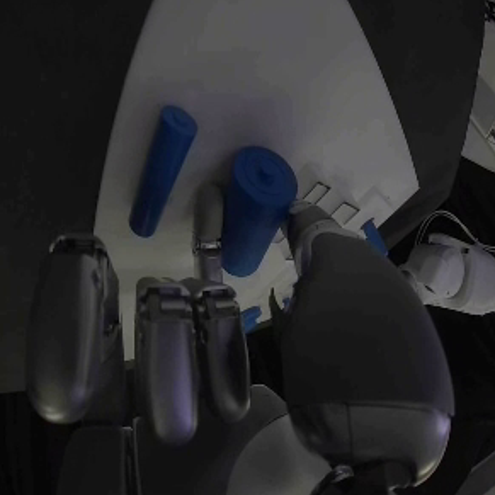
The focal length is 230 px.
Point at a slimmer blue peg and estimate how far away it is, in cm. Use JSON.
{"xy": [160, 165], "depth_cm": 7.7}
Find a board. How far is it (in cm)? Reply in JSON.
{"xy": [273, 36], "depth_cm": 7.1}
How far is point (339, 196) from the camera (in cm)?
15.9
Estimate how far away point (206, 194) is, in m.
0.114
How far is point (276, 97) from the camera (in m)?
0.093
